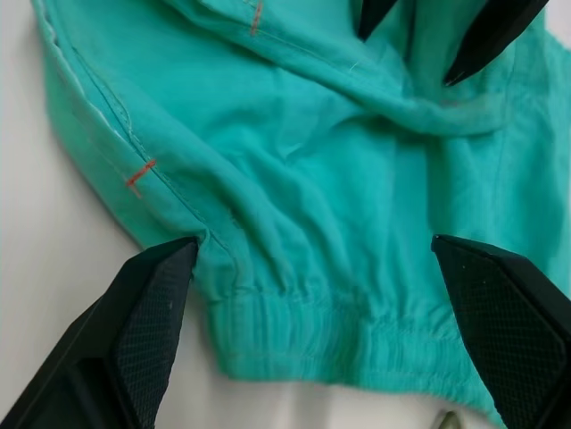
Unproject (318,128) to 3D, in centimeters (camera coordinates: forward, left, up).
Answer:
(13.5, -1.4, 3.3)

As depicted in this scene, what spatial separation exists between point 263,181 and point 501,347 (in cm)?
8.2

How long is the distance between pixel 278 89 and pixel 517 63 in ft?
0.492

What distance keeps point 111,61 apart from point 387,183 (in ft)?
0.364

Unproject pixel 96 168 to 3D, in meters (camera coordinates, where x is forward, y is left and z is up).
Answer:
(0.109, 0.057, 0.014)

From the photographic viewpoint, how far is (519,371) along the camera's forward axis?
67mm

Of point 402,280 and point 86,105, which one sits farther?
point 402,280

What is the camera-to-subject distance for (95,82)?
102mm

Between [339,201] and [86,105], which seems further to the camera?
[339,201]

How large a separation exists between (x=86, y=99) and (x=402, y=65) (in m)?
0.151

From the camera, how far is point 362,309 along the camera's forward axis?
0.138m

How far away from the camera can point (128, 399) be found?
61 mm

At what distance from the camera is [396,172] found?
0.511 feet

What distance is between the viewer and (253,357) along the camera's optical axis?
0.385 ft

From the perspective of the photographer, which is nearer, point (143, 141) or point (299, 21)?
point (143, 141)

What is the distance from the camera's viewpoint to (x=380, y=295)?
142 mm

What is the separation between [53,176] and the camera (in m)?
0.115

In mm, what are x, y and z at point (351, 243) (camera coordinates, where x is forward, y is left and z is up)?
(135, -27, -11)

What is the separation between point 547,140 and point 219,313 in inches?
7.79

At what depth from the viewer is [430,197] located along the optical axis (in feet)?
0.525
